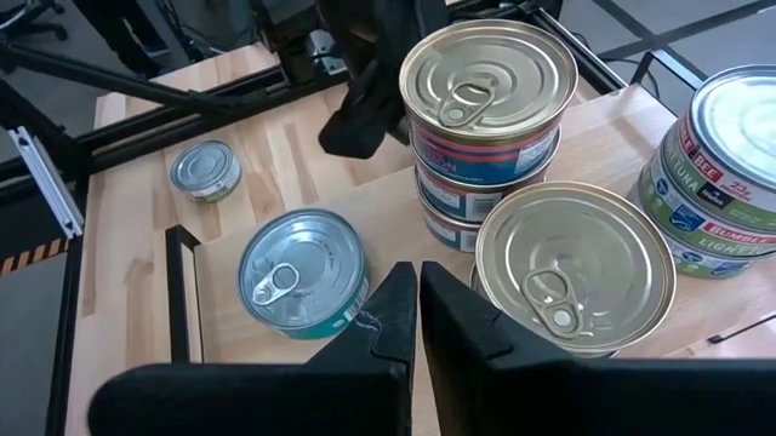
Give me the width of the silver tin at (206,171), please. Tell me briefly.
Probably around 8.3 cm.
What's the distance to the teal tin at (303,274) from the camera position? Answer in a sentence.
It's about 25.7 cm away.
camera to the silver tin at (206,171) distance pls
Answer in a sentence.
It's about 52.2 cm away.
